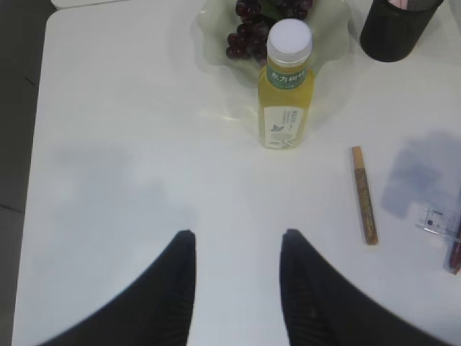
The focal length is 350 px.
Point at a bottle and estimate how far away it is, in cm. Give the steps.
Pixel: (285, 84)
Edge pixels: (258, 83), (312, 83)
Span in the image = 312 − 258 = 54 px
Actual span ≈ 5.8 cm
Depth = focal length × actual span / span in the image = 350 × 5.8 / 54 = 37.6 cm
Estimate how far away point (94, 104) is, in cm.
55.0
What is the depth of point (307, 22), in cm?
55.5
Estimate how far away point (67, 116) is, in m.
0.547
